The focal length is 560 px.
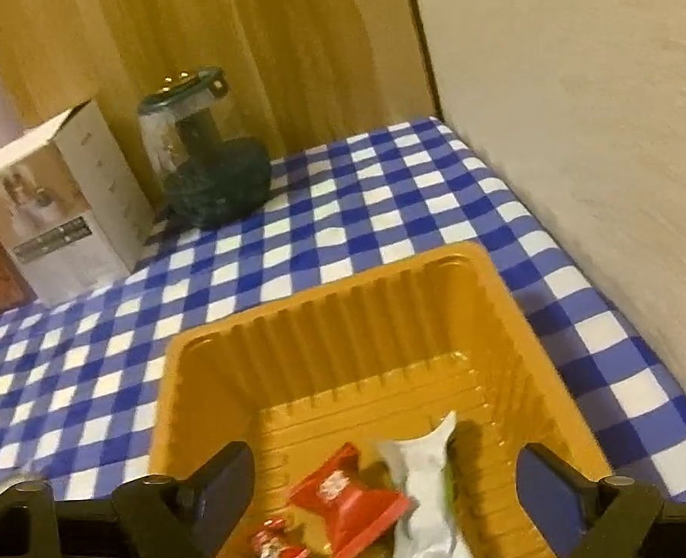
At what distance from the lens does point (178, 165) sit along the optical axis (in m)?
0.58

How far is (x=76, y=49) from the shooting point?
607mm

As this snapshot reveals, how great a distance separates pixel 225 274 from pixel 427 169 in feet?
0.78

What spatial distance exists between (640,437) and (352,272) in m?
0.28

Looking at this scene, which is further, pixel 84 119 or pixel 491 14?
pixel 84 119

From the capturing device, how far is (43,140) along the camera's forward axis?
1.743ft

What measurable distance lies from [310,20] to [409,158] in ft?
0.69

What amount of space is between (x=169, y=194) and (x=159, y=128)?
3.40 inches

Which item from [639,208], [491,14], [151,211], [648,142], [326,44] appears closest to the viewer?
[648,142]

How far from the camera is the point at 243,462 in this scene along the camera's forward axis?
0.381ft

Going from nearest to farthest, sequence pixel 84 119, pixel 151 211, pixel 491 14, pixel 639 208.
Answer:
1. pixel 639 208
2. pixel 491 14
3. pixel 84 119
4. pixel 151 211

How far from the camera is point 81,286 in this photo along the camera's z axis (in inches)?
24.55

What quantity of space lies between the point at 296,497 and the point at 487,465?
10.8 cm

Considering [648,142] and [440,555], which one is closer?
[440,555]

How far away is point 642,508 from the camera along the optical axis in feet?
0.25

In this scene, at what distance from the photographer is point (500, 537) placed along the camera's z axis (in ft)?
0.85

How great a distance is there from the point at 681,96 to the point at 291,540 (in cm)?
30.4

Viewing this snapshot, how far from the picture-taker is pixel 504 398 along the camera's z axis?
0.30m

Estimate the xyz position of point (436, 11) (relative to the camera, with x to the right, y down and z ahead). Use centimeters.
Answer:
(9.8, -29.5, 57.1)

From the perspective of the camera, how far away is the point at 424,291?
1.186ft

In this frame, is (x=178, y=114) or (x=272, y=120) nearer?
(x=178, y=114)

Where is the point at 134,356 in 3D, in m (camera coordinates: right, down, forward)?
(-0.191, 0.069, 0.495)

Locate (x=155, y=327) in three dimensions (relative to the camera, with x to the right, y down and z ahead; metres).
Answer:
(-0.179, 0.044, 0.522)
